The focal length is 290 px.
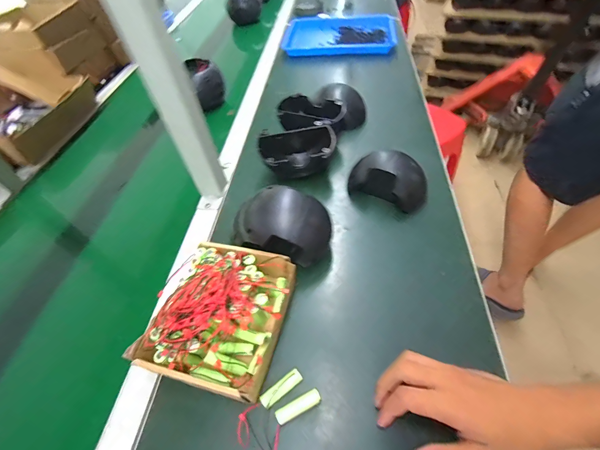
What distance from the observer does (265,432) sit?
31.5 centimetres

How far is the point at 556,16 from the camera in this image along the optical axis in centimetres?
137.4

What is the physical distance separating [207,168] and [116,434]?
0.362 metres

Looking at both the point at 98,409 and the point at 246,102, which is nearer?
the point at 98,409

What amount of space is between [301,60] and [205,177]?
1.813 feet

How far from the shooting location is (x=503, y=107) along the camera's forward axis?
59.01 inches

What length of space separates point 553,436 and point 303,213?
32.7cm

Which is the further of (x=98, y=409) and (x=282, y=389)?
(x=98, y=409)

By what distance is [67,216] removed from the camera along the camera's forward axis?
2.330 feet

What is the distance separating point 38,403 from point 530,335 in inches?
53.29

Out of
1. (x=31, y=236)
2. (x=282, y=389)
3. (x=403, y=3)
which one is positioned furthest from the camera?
(x=403, y=3)

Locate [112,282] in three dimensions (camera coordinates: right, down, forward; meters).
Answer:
(-0.470, 0.143, 0.737)

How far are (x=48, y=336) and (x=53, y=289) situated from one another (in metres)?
0.103

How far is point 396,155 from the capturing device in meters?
0.481

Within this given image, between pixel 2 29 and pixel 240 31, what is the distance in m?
0.718

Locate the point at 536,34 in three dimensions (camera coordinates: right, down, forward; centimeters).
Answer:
(117.6, -94.7, 146.4)

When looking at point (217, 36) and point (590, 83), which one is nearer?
point (590, 83)

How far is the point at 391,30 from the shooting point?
3.033 ft

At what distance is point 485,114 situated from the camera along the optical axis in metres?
1.567

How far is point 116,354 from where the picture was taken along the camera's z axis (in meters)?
0.648

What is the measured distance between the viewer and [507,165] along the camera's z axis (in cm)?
154.6

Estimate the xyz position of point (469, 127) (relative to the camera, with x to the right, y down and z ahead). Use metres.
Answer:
(0.946, -0.548, 1.643)

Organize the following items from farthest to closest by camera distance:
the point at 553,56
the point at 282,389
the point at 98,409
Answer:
the point at 553,56, the point at 98,409, the point at 282,389
